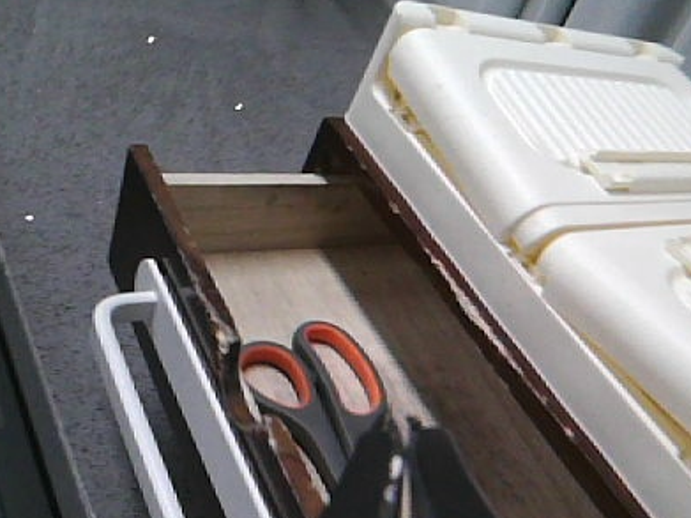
the white ribbed box at pixel <633, 243> depth from viewpoint: 0.36 metres
measured depth of the drawer at pixel <370, 285>: 0.52 metres
farthest of the scissors at pixel <311, 384> and the spot at <292, 280>: The spot at <292, 280>
est. distance the scissors at pixel <311, 384> to the drawer at pixel <370, 285>: 0.10 metres
the spot at <133, 112> range from camera: 0.78 metres
straight-line distance the spot at <50, 391> to the white ribbed box at pixel <633, 243>: 0.35 metres
nearest to cam (the spot at <347, 244>|the spot at <485, 451>): The spot at <485, 451>
sensor-to-spot at <523, 179> distance: 0.37 metres
